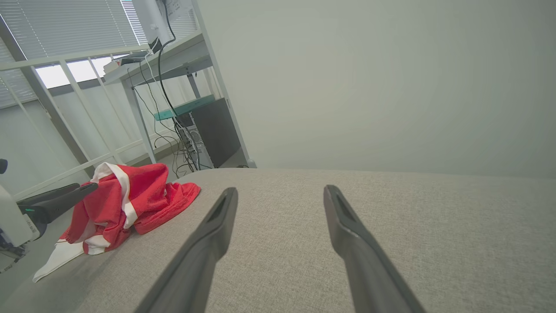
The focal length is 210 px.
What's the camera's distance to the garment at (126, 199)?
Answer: About 35.7cm from the camera.
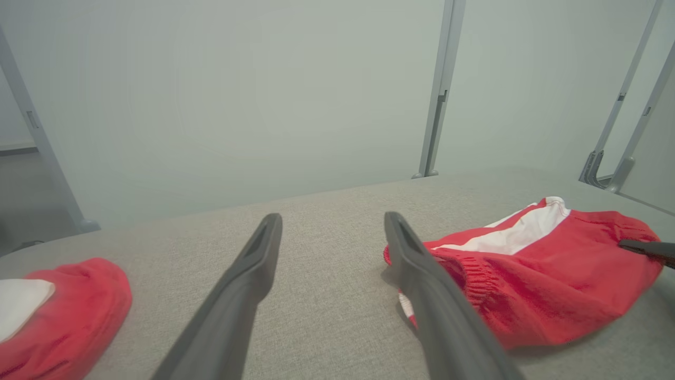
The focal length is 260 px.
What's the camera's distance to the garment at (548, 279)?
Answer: About 20.0cm from the camera.
